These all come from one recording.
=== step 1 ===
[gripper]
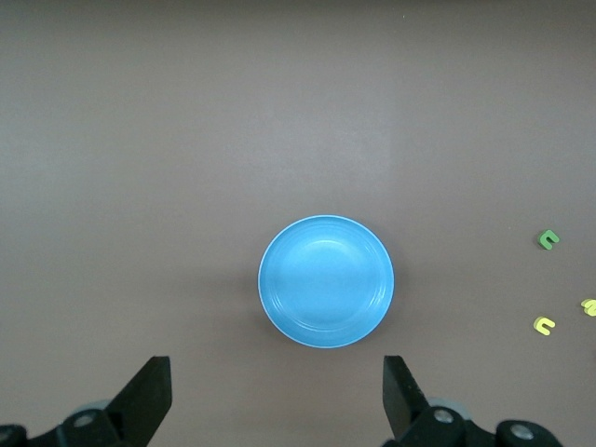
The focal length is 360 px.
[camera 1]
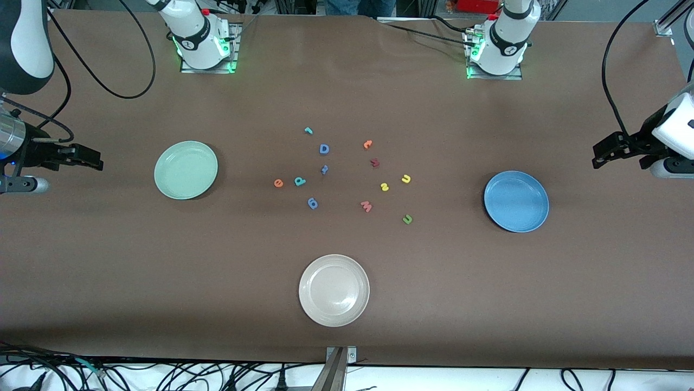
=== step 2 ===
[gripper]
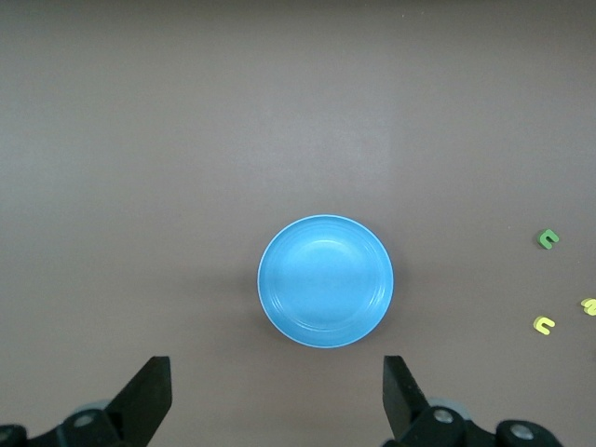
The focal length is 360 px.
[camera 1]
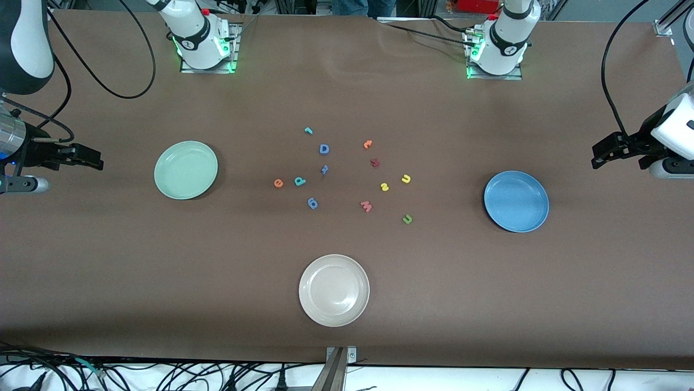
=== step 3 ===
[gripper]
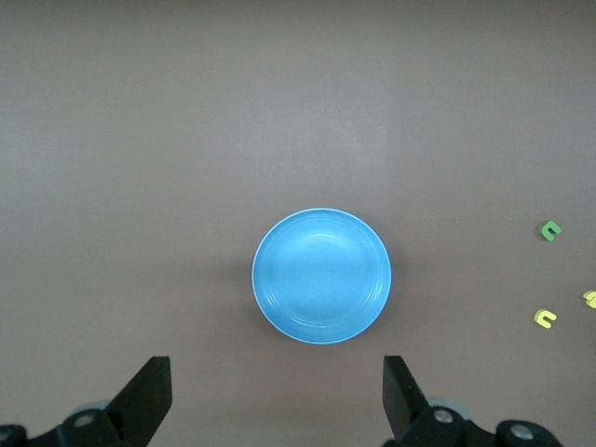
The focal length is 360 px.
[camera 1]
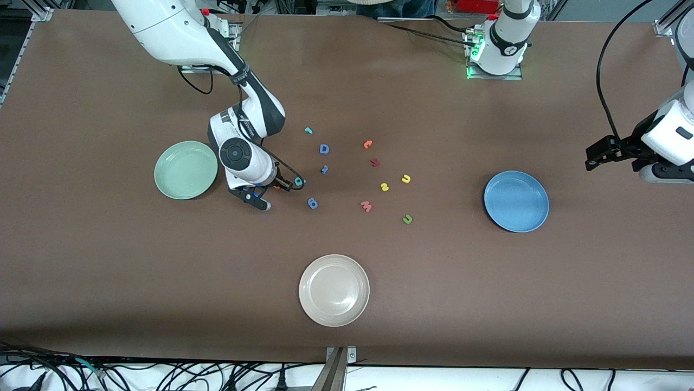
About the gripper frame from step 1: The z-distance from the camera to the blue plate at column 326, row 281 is 0.541 metres.
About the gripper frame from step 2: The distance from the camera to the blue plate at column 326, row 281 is 0.540 metres.
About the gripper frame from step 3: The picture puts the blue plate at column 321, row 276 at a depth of 0.526 metres.
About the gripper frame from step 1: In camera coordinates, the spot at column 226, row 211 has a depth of 0.546 metres.
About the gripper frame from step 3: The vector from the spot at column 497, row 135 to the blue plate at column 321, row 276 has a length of 0.319 metres.
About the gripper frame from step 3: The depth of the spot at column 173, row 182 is 0.527 metres.
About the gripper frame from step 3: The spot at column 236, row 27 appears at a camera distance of 0.502 metres.
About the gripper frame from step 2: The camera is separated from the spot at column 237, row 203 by 0.543 metres.
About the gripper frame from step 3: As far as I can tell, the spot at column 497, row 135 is 0.506 metres from the camera.
